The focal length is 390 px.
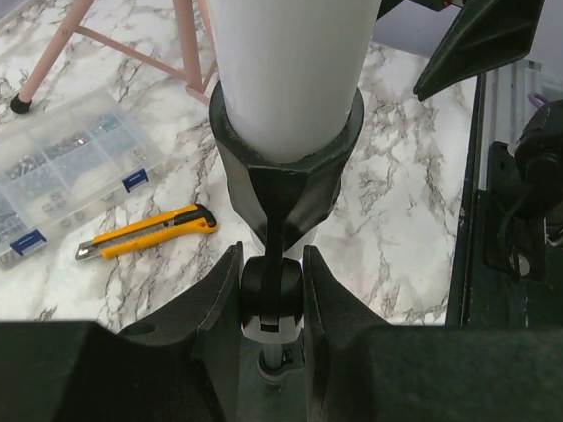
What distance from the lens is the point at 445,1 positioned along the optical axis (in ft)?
0.953

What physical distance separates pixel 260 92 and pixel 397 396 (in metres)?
0.070

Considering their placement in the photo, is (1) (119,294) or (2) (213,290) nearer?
(2) (213,290)

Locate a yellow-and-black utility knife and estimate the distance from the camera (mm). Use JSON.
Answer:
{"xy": [145, 232], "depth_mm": 422}

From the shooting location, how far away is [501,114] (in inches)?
22.59

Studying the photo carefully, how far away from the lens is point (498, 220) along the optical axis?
474 millimetres

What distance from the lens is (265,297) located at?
114 millimetres

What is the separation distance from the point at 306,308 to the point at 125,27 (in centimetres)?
65.6

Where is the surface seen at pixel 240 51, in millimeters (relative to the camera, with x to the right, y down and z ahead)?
(-8, -33, 79)

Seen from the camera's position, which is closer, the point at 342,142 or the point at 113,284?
the point at 342,142

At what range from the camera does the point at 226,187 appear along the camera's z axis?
1.555 ft

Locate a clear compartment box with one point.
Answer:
[55, 167]

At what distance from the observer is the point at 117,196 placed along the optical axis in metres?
0.443

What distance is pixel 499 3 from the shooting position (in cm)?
21.8

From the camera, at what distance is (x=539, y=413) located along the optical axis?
0.030 meters

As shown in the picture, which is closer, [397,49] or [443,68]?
[443,68]

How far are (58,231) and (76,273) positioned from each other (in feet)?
0.169

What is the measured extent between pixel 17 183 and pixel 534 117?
551 millimetres

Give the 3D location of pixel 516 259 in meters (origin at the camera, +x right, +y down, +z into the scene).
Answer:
(0.269, 0.056, 0.438)
